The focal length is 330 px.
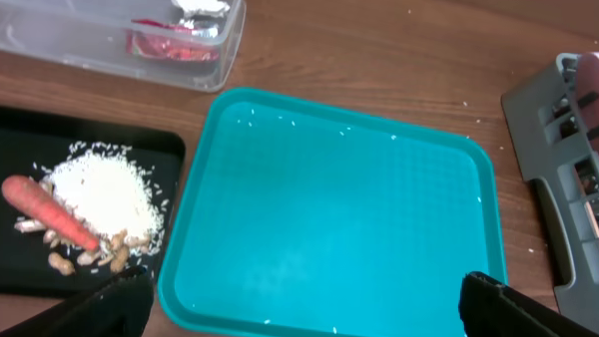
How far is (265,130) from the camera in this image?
43.9 cm

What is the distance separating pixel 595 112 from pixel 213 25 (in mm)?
517

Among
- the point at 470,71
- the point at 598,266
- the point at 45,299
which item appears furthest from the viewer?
the point at 470,71

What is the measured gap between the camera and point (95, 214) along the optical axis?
1.130 feet

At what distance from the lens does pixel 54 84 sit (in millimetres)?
416

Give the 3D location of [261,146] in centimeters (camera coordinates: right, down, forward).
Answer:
(-5.0, -2.9, 42.8)

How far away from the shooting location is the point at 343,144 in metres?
0.453

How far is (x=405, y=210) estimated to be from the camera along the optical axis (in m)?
0.429

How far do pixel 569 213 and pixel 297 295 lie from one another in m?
0.372

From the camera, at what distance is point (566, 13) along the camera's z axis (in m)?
0.622

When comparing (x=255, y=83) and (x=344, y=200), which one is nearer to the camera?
(x=344, y=200)

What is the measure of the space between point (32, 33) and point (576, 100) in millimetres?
713

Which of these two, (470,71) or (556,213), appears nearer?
(556,213)

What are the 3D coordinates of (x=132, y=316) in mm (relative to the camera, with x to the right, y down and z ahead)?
(-45, 40, 87)

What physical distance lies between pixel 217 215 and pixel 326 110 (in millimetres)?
207

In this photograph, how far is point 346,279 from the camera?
0.380 metres

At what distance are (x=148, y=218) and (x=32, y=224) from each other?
11.2 centimetres

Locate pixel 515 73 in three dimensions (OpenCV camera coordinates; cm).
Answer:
(39.8, -17.5, 58.2)

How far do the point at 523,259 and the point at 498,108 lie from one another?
0.830 ft

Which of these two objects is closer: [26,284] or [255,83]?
[26,284]

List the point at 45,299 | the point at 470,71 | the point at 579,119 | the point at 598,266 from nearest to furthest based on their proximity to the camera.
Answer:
the point at 45,299
the point at 598,266
the point at 579,119
the point at 470,71

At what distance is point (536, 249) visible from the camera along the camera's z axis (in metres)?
0.443

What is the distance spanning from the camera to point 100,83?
16.82 inches
